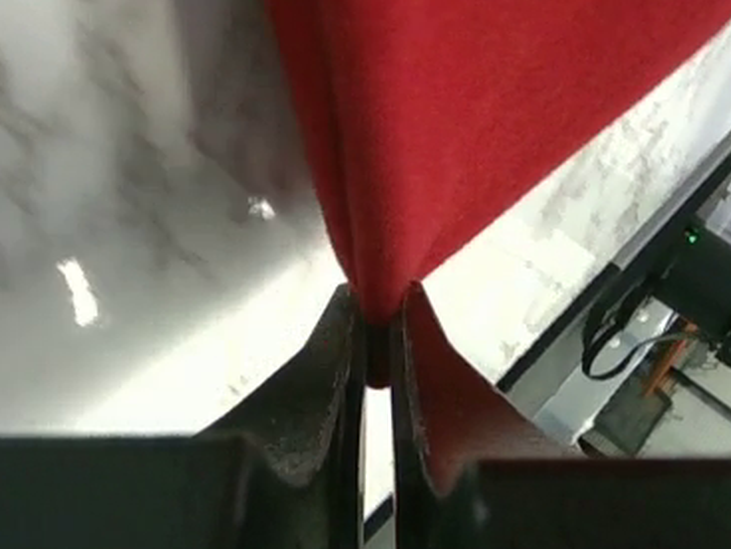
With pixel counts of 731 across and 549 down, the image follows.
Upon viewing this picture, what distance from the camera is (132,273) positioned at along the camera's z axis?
0.389 feet

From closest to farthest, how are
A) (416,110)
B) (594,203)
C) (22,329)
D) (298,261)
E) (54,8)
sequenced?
(54,8), (22,329), (416,110), (298,261), (594,203)

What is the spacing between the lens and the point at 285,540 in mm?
46

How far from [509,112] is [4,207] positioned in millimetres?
100

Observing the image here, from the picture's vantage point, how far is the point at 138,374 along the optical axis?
13.8 cm

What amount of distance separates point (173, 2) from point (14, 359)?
0.179 feet

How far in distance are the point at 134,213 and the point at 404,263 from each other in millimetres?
50

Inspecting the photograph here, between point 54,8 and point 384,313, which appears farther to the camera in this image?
point 384,313

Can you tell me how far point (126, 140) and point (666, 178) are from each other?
1.262ft

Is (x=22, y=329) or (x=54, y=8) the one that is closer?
(x=54, y=8)

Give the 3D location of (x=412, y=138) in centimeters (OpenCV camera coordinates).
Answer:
(0.8, -2.3, 13.2)

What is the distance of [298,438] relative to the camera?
0.08 metres

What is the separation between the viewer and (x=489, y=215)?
171 millimetres

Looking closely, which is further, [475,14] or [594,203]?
[594,203]

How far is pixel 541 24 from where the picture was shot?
5.87 inches

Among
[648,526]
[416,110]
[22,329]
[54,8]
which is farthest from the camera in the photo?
[416,110]

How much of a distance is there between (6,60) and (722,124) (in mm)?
470

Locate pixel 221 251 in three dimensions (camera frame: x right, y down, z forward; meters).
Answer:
(-0.024, -0.004, 0.134)

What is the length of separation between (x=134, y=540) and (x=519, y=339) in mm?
352

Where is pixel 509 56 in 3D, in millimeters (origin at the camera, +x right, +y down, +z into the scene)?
(28, -42, 146)

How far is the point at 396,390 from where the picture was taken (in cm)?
9.4

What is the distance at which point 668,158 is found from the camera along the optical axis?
0.39 m

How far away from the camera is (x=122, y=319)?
124mm
